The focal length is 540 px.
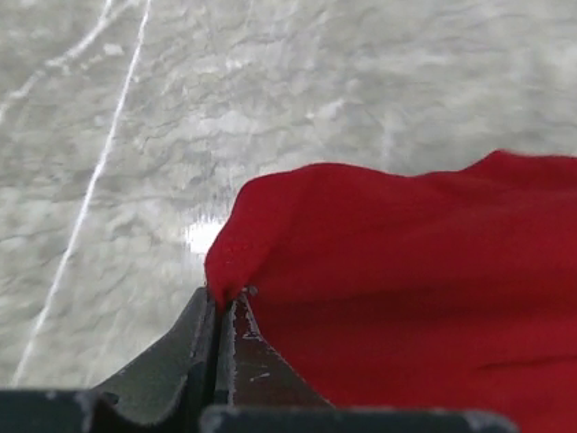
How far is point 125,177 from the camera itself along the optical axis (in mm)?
248

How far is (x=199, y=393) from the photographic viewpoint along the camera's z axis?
0.254 feet

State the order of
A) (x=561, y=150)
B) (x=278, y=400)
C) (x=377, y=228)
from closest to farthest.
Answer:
(x=278, y=400) → (x=377, y=228) → (x=561, y=150)

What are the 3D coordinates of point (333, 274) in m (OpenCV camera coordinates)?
(0.017, 0.023, 0.211)

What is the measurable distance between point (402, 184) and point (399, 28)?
7.2 cm

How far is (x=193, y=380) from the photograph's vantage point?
82 mm

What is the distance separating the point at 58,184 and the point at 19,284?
0.053 meters

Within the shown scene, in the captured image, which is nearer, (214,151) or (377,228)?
(377,228)

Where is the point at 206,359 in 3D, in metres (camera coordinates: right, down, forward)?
(-0.014, 0.025, 0.092)

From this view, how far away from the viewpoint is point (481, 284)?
8.62 inches

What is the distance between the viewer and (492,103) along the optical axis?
0.239 meters

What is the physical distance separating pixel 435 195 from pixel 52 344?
0.619 feet

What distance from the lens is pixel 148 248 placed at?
0.247 m

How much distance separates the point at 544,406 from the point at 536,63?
14.4cm

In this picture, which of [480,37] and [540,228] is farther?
[480,37]

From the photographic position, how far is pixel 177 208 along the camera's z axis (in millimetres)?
246

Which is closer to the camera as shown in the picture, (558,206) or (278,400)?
(278,400)

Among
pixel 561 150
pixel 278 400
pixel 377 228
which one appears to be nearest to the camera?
pixel 278 400

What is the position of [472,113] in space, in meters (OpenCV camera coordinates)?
(0.079, -0.044, 0.239)

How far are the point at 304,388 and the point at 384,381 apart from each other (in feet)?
0.487

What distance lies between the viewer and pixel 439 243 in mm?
217

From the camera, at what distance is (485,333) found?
0.732ft

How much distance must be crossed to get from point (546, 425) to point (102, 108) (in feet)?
0.790
